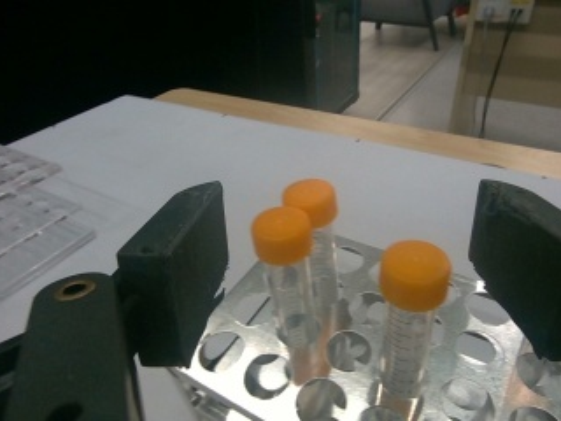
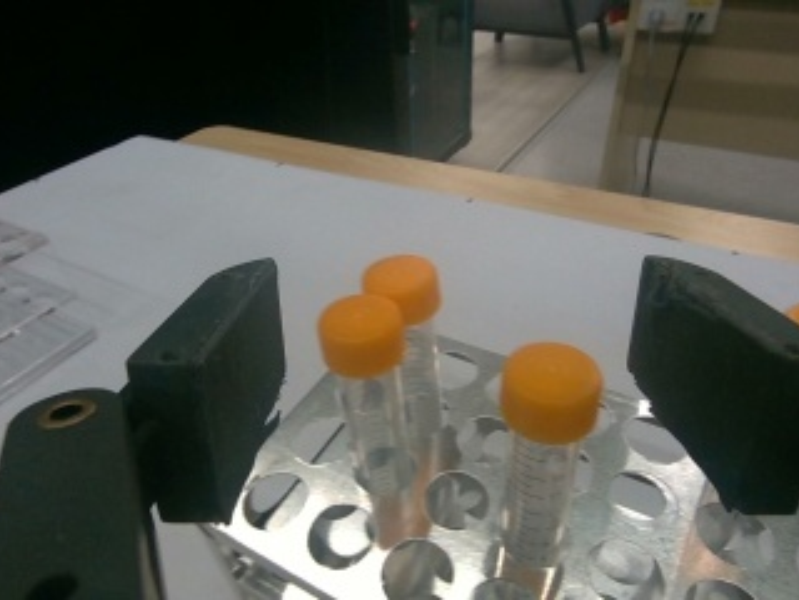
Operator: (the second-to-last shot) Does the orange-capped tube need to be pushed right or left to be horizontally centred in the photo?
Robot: Left
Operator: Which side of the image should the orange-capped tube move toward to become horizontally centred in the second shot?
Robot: Left
